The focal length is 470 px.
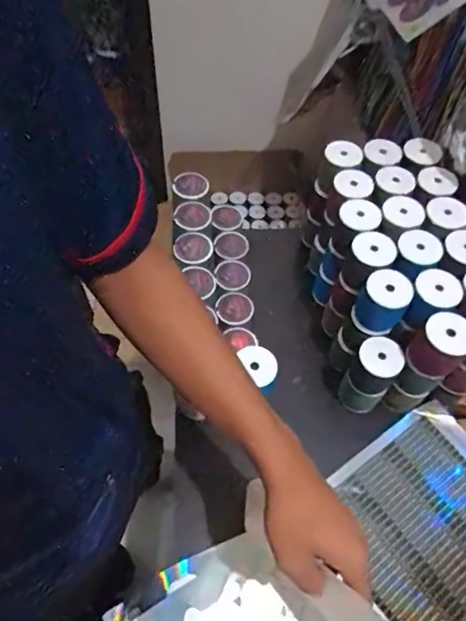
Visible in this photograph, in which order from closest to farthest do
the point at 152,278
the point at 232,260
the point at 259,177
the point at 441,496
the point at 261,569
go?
the point at 152,278
the point at 261,569
the point at 441,496
the point at 232,260
the point at 259,177

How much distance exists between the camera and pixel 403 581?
567mm

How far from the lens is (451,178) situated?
0.67 meters

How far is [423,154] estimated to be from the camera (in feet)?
2.27

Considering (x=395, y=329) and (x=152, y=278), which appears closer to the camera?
(x=152, y=278)

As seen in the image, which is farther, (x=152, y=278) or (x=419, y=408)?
(x=419, y=408)

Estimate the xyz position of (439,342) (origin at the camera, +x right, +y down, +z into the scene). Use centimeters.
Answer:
(23.4, 3.6, 53.1)

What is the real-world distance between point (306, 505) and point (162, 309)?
20.0 centimetres

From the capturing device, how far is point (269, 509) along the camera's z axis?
1.265ft

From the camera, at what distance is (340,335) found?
0.67m

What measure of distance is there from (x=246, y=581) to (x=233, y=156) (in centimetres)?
128.5

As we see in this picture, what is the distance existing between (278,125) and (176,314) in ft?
3.58

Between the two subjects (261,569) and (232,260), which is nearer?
(261,569)

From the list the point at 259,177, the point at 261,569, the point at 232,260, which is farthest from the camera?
the point at 259,177

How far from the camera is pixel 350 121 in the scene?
3.721ft

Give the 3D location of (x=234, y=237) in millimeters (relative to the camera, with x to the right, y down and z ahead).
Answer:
(3, -118, 761)

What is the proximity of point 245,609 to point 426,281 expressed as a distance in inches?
17.36

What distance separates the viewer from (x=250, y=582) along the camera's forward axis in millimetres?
555

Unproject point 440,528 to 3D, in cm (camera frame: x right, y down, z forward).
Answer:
(26.6, 27.9, 59.8)

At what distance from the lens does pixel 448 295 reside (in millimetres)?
558

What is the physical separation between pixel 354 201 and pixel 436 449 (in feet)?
1.18

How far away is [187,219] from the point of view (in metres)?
0.69

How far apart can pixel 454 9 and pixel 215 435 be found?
0.66m
